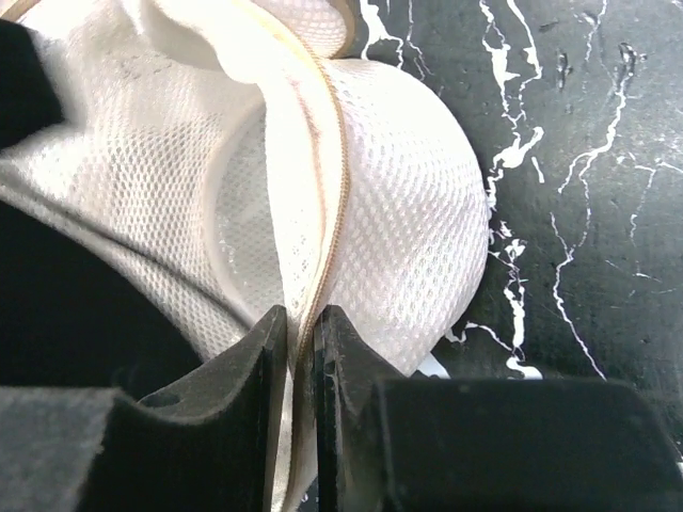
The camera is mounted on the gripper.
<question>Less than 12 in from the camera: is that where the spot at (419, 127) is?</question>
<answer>yes</answer>
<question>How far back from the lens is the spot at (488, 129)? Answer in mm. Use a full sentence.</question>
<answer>The spot at (488, 129) sits 205 mm from the camera.</answer>
